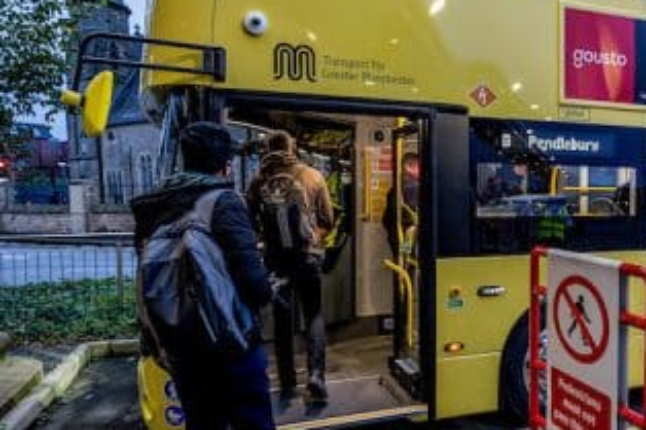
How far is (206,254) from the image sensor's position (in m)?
2.50

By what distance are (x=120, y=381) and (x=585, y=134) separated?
505 cm

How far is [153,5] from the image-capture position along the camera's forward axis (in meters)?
4.08

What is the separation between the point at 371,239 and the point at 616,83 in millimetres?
3213

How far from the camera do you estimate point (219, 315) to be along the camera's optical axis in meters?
2.43

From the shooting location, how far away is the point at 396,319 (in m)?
4.98

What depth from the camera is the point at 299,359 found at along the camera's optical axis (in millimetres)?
5617

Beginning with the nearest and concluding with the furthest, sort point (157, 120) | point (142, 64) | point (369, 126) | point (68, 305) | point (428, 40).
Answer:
point (142, 64), point (428, 40), point (157, 120), point (369, 126), point (68, 305)

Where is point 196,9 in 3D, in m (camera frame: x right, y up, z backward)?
(-0.76, 1.28, -3.77)

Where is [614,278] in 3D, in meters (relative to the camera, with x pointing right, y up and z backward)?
(1.40, -0.31, -2.56)

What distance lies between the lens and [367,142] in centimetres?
652

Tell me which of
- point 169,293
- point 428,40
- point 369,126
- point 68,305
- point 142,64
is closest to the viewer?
point 169,293

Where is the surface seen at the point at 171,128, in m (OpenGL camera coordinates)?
(-1.02, 0.60, -4.26)

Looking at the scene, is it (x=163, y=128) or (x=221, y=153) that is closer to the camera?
(x=221, y=153)

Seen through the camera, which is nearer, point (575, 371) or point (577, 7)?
point (575, 371)

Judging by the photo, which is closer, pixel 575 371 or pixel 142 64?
pixel 575 371

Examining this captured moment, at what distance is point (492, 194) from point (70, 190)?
27483mm

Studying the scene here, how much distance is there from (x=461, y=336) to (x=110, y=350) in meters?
4.54

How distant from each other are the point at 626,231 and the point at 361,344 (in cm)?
293

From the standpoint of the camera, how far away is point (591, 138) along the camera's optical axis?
4.38m

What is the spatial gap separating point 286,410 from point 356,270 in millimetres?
2663

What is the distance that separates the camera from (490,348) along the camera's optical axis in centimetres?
425

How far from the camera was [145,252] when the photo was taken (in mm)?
2568
